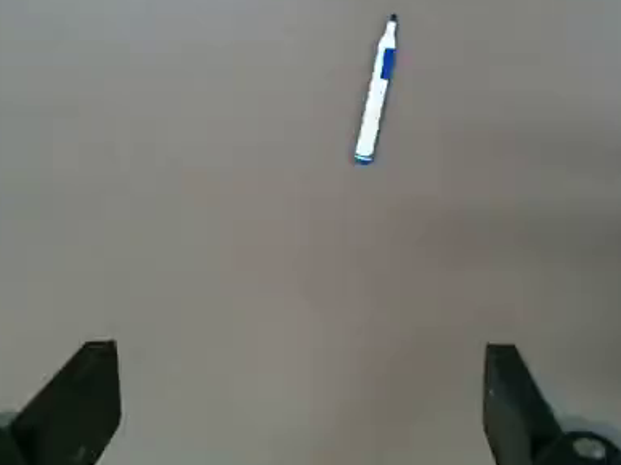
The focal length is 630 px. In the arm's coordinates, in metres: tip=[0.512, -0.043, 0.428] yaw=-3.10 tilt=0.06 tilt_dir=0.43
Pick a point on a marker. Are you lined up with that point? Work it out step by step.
Marker: pixel (387, 45)
Where the gripper would land: (363, 138)
Gap right in the picture ~ 0.021 m
Gap up in the picture ~ 0.083 m
Picture right, in the arm's axes = (cos(yaw), sin(yaw)) = (cos(-3.10), sin(-3.10)) = (-0.999, -0.042)
Picture up, in the arm's axes = (-sin(yaw), cos(yaw)) = (0.042, -0.999)
Move = gap right * picture right + gap up * picture up = 0.021 * (-0.999, -0.042) + 0.083 * (0.042, -0.999) = (-0.017, -0.084) m
New position = tip + move = (0.512, -0.043) + (-0.017, -0.084) = (0.495, -0.127) m
Distance to move = sqrt((-0.017)**2 + (-0.084)**2) = 0.086 m
Lined up (within 0.02 m)? 0.086 >= 0.02, so no
